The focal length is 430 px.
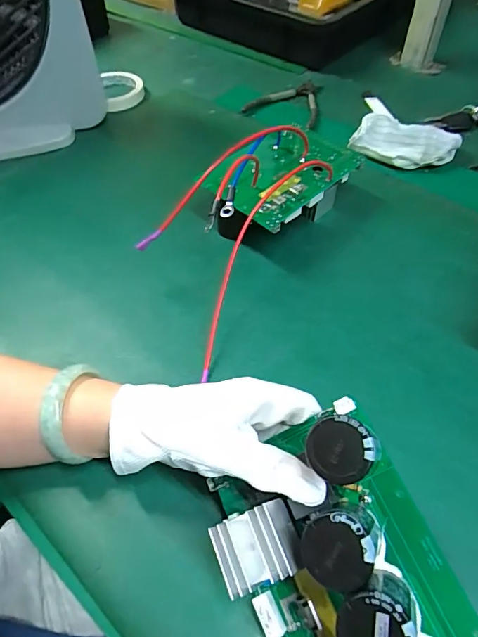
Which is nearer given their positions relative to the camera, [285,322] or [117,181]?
[285,322]

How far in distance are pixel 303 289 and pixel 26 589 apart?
357 mm

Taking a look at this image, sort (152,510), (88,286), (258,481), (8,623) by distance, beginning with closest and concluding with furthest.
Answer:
(258,481)
(152,510)
(8,623)
(88,286)

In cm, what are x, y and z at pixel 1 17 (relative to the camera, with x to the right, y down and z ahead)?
(-27.3, -34.4, 48.8)

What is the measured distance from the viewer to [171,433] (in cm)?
26.9

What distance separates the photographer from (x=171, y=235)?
0.472m

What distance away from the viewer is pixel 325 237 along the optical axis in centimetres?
47.2

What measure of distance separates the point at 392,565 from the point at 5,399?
262 millimetres

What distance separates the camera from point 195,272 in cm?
44.7

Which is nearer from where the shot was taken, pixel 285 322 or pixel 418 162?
pixel 285 322

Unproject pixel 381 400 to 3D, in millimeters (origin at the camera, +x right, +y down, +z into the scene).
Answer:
(118, 68, 353)

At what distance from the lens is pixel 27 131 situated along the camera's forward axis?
22.66 inches

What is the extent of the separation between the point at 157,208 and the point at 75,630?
0.424 meters

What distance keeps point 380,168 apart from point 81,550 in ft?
1.688

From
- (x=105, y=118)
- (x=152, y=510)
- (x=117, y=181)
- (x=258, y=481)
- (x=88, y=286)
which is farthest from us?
(x=105, y=118)

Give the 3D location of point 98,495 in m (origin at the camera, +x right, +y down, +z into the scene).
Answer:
(-0.101, 0.128, 0.308)

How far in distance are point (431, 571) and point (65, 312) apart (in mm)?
378

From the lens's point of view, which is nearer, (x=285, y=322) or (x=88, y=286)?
(x=285, y=322)

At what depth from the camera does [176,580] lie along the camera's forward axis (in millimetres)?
274

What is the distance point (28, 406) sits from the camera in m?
0.283

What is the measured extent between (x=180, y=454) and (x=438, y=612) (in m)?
0.163

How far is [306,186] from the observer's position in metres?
0.438

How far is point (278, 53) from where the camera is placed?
73.4 centimetres
